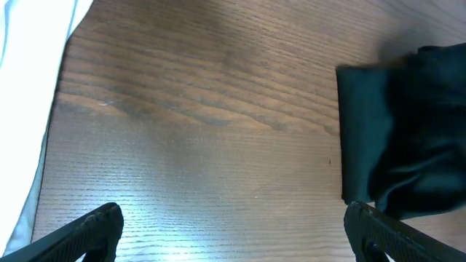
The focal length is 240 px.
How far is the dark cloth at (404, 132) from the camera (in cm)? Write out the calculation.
Physical span ≈ 22.3 cm
Edges: (401, 65), (408, 216)
Span in the image = √((408 − 401)² + (216 − 65)²) = 151 px
Depth = focal length × physical span ÷ span in the image = 240 × 22.3 ÷ 151 = 35.4 cm
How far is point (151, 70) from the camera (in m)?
0.24
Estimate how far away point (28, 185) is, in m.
0.20
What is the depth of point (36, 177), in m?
0.20
